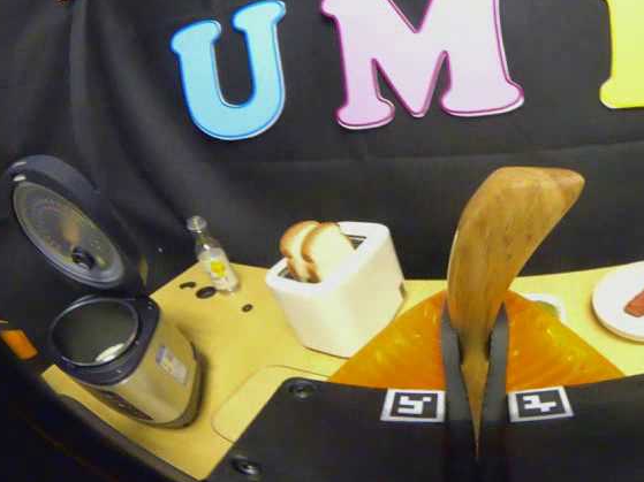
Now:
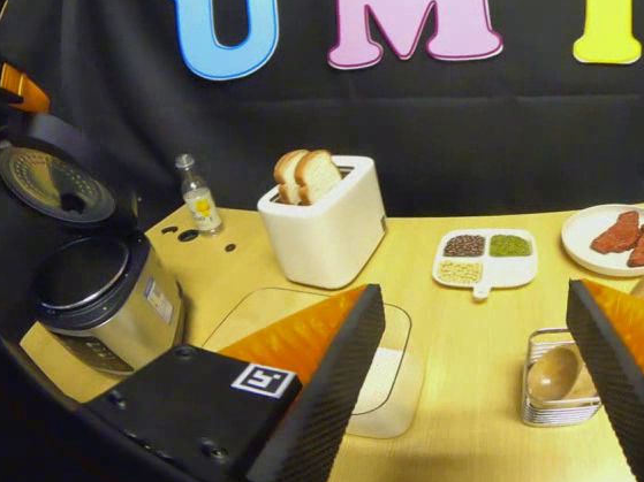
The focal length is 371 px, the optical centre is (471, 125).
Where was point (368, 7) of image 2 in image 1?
[375, 61]
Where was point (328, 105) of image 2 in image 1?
[342, 165]
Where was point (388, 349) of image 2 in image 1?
hidden
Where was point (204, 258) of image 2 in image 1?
[221, 317]
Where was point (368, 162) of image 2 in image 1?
[381, 230]
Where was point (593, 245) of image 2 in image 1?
[627, 308]
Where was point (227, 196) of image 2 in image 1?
[243, 254]
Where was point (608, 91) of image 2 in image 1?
[640, 136]
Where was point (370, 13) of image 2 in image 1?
[378, 67]
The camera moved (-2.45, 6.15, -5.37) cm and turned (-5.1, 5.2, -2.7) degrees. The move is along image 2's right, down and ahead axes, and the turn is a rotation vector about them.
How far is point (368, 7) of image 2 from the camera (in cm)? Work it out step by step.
Same point in image 1: (375, 61)
Lens distortion: too large to triangulate
Depth ~ 69.4 cm
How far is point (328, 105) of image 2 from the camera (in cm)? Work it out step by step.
Same point in image 1: (342, 165)
Lens distortion: too large to triangulate
Depth ~ 74.2 cm
